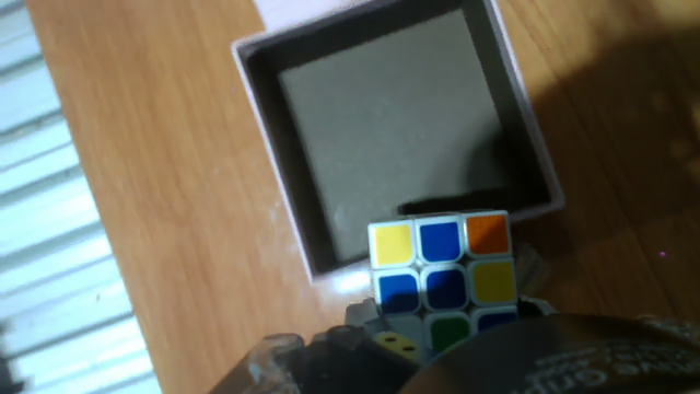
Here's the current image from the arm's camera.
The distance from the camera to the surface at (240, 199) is 35.2 centimeters.
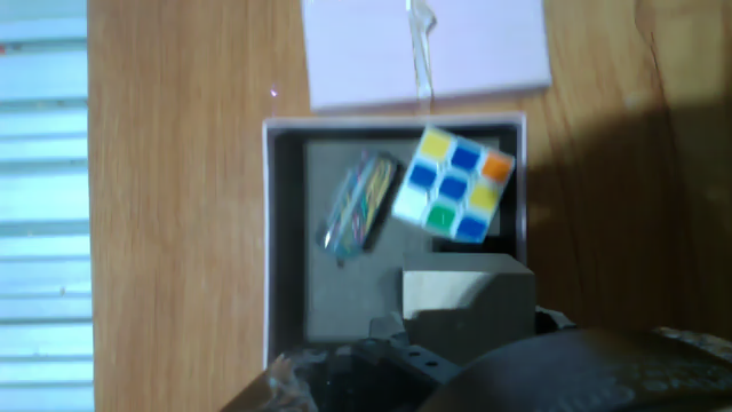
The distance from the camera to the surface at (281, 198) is 31.4 centimeters.
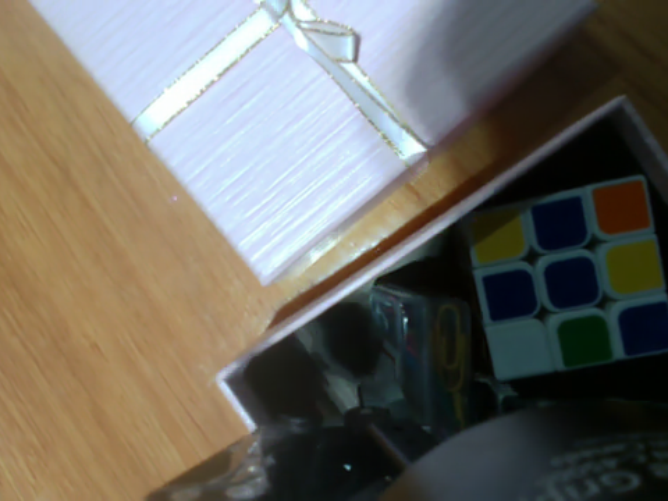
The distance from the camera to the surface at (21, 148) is 27.4 centimeters.
